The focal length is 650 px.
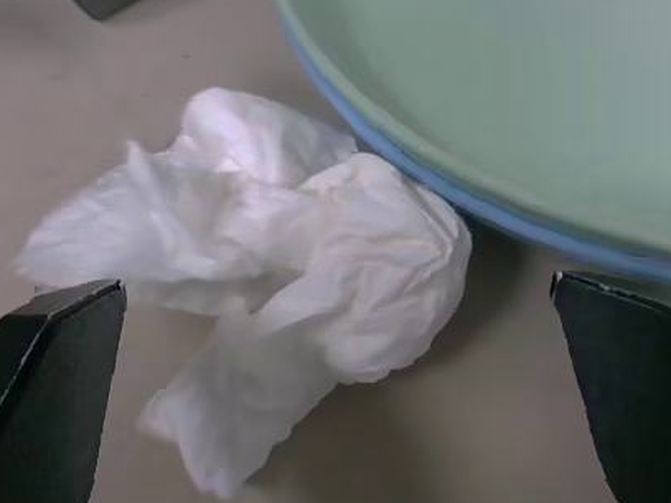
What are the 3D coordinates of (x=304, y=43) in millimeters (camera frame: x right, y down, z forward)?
(-6, -42, 131)

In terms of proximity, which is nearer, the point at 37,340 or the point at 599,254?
the point at 37,340

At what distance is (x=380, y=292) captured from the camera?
0.375 ft

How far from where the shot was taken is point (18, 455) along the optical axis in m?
0.063

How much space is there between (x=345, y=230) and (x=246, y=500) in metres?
0.057

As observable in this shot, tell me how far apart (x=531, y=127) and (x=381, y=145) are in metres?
0.043

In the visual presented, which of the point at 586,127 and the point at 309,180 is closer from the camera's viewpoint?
the point at 309,180

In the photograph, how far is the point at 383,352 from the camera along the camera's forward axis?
4.50 inches

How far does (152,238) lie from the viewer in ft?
0.358

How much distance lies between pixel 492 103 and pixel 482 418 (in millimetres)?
70

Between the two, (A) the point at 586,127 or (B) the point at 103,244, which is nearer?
(B) the point at 103,244

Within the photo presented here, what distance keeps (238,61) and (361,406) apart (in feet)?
0.327

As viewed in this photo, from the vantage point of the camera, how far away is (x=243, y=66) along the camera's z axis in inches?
6.94

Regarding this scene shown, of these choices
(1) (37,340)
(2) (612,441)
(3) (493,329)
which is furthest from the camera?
(3) (493,329)

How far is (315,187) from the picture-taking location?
0.114 meters

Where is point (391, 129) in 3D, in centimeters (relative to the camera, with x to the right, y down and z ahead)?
(1.0, -2.3, 12.3)

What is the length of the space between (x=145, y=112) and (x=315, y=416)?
9.4cm

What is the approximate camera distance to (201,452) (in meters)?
0.113

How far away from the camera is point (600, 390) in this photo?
0.305 ft

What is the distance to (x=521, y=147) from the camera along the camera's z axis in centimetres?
14.7

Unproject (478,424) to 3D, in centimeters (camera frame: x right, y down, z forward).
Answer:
(2.8, 3.4, 13.1)

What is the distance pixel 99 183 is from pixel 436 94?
78 mm

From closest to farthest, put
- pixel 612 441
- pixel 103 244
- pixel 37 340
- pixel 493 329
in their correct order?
pixel 37 340, pixel 612 441, pixel 103 244, pixel 493 329
